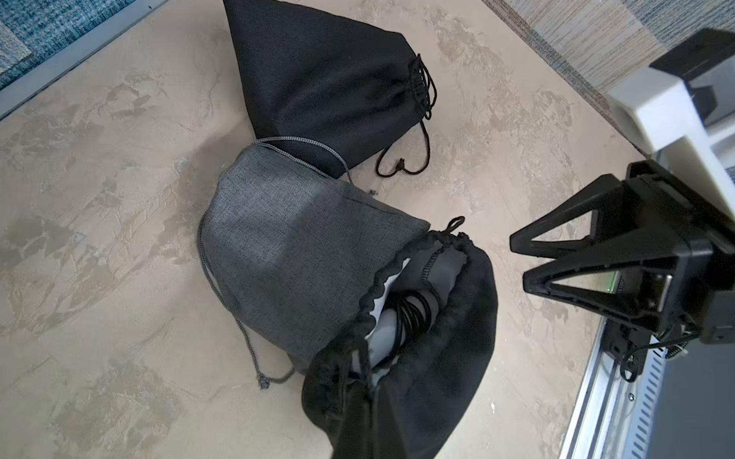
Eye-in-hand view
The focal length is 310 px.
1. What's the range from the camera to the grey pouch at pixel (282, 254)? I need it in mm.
279 millimetres
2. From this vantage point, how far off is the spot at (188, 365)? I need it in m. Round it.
0.30 metres
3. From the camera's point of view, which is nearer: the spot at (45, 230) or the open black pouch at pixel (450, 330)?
The open black pouch at pixel (450, 330)
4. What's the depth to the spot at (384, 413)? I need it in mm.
73 millimetres
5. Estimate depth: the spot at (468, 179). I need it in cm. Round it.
44 centimetres
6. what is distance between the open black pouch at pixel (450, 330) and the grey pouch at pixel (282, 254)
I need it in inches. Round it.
6 inches
